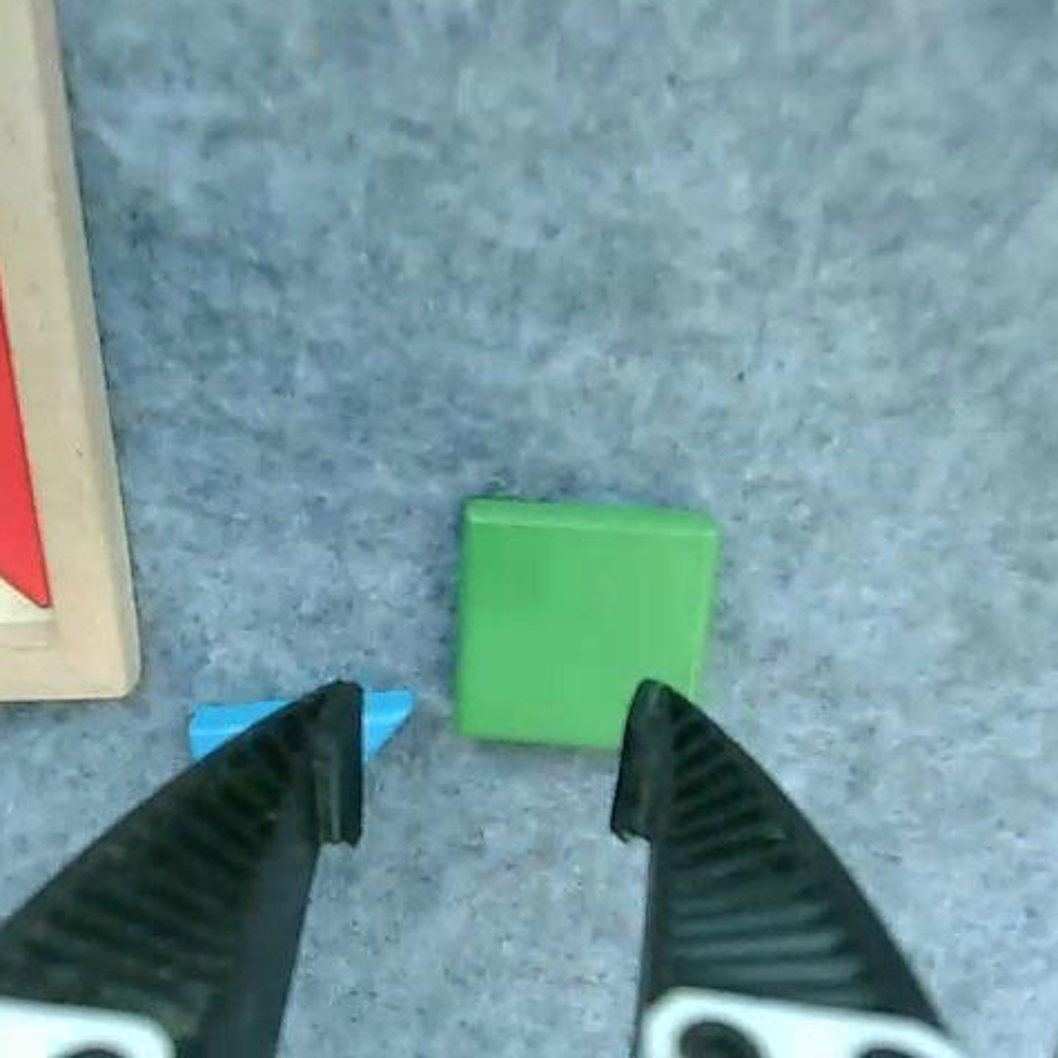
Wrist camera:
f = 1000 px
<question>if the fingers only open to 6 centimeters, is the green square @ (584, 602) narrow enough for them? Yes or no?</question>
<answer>Yes</answer>
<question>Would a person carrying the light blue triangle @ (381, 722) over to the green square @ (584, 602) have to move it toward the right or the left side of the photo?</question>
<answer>Right</answer>
